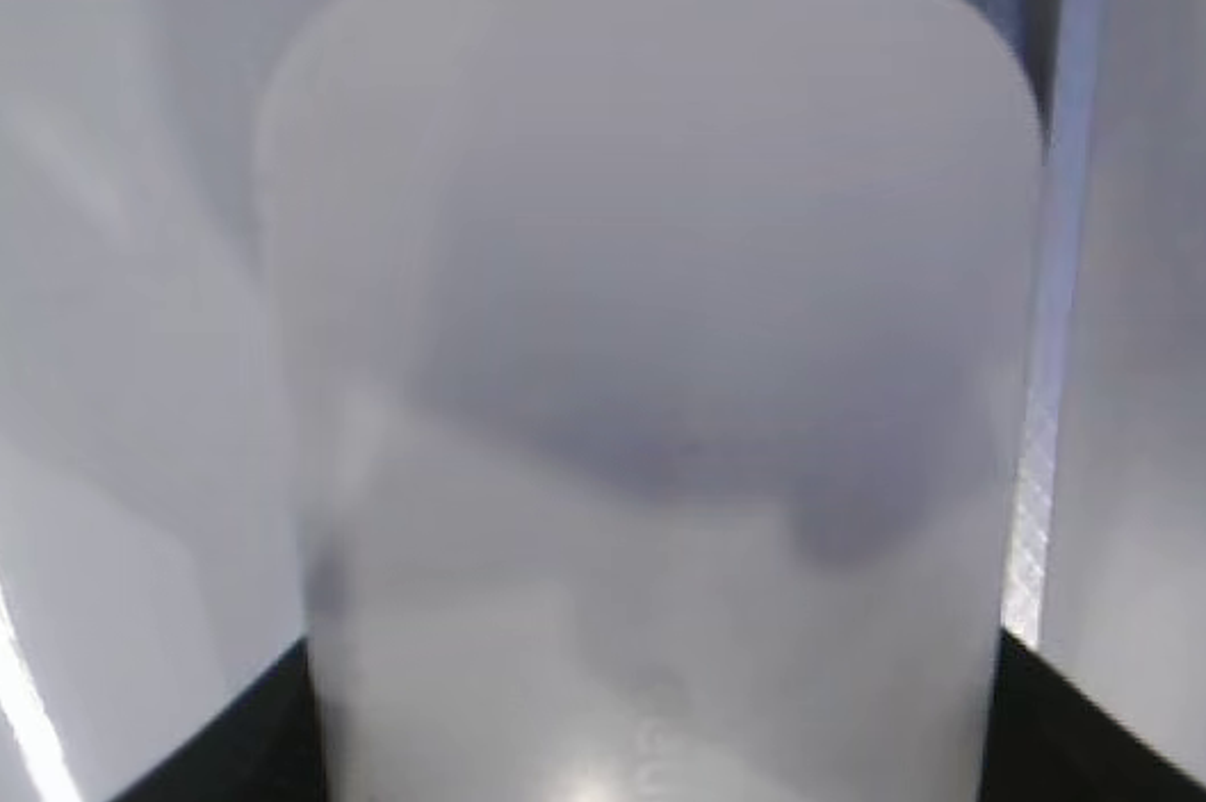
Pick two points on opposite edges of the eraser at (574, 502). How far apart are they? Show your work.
True size: about 5.9 cm
Edges: (302, 502), (1008, 502)
Apparent size = 1008 - 302 = 706 px
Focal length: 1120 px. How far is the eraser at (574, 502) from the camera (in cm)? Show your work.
Distance = focal length * true size / apparent size = 1120 * 5.9 / 706 = 9.4 cm
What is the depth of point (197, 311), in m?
0.140
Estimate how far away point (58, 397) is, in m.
0.144
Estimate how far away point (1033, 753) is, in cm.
9.2
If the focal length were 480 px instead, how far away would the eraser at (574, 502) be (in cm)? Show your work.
Distance = focal length * true size / apparent size = 480 * 5.9 / 706 = 4.0 cm
